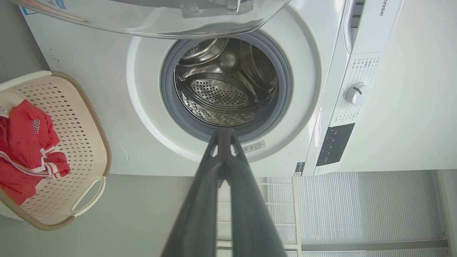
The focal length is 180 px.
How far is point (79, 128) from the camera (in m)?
0.464
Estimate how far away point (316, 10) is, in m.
0.351
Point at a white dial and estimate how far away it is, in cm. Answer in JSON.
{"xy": [357, 94], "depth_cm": 43.1}
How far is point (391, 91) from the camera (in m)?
0.464
